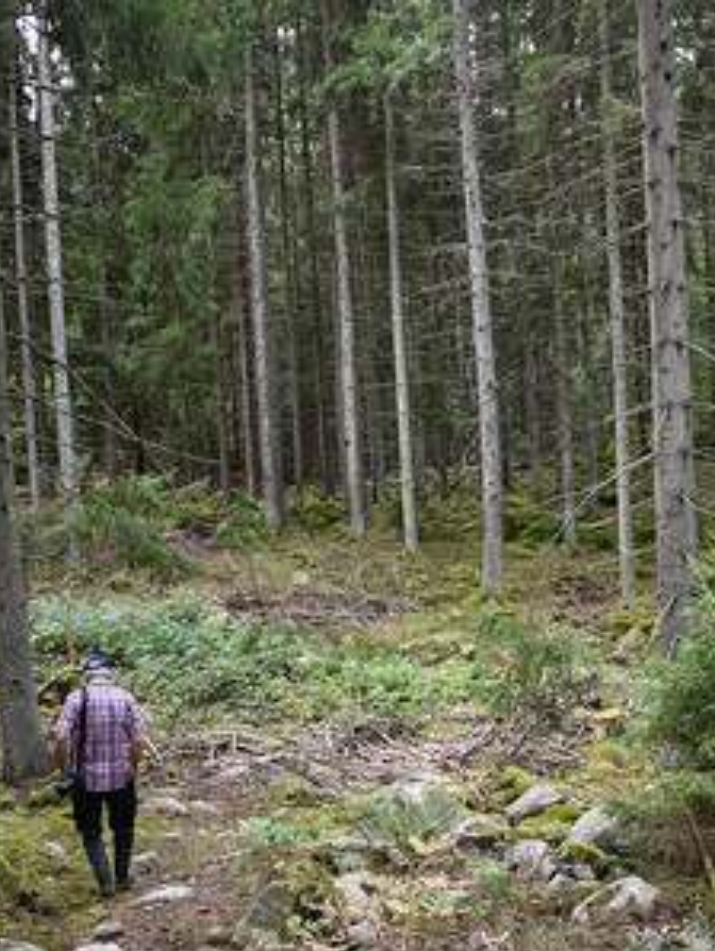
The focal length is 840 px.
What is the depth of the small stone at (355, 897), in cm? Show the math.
Opposite edges: (351, 872), (371, 916)
Physical size ≈ 32.0 cm
Size in pixels = √((371 - 351)² + (916 - 872)²) = 48 px
Distance = focal length × physical size / size in pixels = 840 × 32.0 / 48 = 560.0 cm
